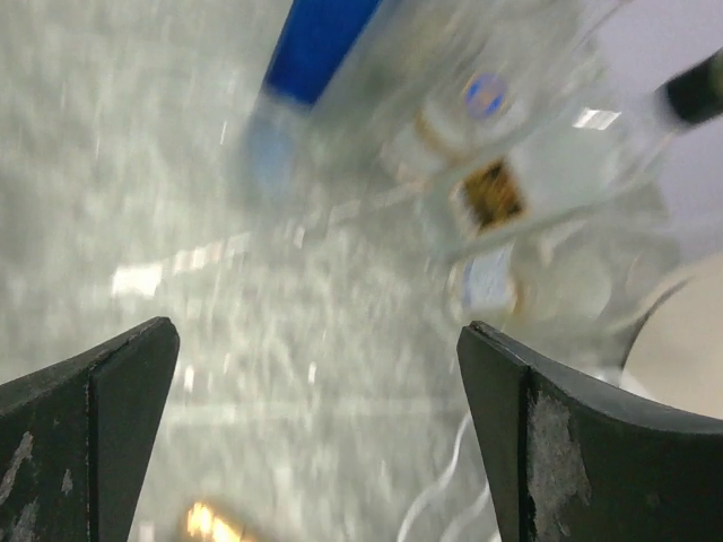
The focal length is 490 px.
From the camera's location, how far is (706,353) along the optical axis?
435 mm

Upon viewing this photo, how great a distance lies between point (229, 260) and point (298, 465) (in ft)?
0.55

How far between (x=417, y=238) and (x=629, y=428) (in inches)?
15.35

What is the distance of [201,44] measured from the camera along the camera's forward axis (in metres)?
0.41

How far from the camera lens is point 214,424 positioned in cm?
35.7

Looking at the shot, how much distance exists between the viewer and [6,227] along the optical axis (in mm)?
327

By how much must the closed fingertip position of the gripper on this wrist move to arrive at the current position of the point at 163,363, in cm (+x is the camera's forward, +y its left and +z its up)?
(-1.1, 4.3, -0.8)

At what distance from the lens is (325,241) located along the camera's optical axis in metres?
0.42

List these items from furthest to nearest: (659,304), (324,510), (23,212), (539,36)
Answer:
(659,304) > (324,510) > (23,212) > (539,36)

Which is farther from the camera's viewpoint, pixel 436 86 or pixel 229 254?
pixel 229 254

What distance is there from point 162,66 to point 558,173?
1.036ft

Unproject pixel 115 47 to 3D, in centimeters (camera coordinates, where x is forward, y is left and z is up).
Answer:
(37.9, 19.7, 17.9)

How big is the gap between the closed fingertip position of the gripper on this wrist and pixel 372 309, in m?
0.28

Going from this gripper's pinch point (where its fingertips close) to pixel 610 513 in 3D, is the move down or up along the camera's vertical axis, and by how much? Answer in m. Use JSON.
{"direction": "down", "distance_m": 0.017}

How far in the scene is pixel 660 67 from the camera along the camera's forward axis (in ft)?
1.83

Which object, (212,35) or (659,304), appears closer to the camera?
(212,35)

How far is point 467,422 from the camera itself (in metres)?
0.44

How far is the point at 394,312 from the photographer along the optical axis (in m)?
0.43

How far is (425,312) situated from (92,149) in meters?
0.30

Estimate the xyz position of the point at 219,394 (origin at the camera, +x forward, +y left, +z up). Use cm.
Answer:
(36.3, 10.7, -9.3)

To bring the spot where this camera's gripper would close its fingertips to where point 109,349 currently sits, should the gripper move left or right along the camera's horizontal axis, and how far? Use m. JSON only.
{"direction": "left", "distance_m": 0.046}

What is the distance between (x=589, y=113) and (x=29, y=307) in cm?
38.0

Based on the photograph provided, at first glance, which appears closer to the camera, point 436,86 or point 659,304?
point 436,86

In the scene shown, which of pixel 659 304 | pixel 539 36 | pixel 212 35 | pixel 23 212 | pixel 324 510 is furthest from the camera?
pixel 659 304

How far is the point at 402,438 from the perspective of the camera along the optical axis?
0.41 meters

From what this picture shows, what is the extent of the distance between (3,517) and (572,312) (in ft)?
1.28

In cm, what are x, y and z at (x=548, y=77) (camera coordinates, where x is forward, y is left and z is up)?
(31.7, -11.9, 12.4)
